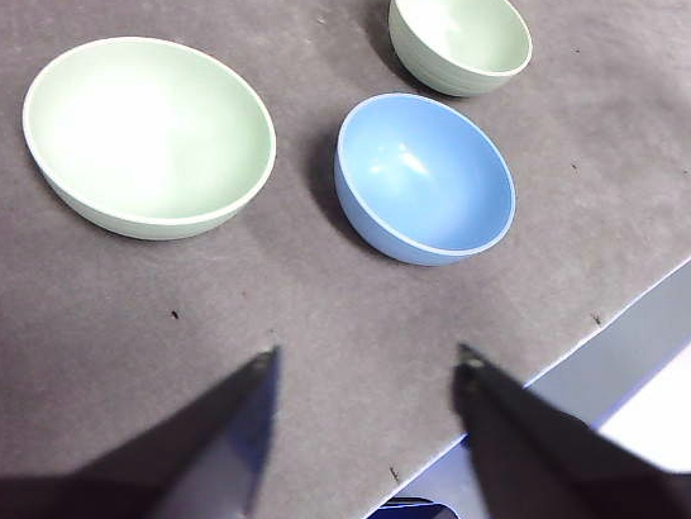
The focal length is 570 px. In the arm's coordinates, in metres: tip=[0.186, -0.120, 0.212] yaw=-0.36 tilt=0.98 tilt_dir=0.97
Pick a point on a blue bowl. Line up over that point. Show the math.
Blue bowl: at (424, 177)
Going straight down, the gripper lands at: (232, 513)
Error right in the picture ≈ 0.118 m
Error up in the picture ≈ 0.248 m
Picture right, in the arm's axes = (cos(yaw), sin(yaw)) = (cos(-0.36), sin(-0.36)) = (0.936, -0.352)
Picture up, in the arm's axes = (-sin(yaw), cos(yaw)) = (0.352, 0.936)
Move = error right * picture right + error up * picture up = 0.118 * (0.936, -0.352) + 0.248 * (0.352, 0.936) = (0.198, 0.191) m
Target = tip + move = (0.186, -0.120) + (0.198, 0.191) = (0.384, 0.071) m
Distance to move = sqrt(0.198^2 + 0.191^2) = 0.275 m
Lined up already (within 0.02 m)? 0.275 >= 0.02, so no
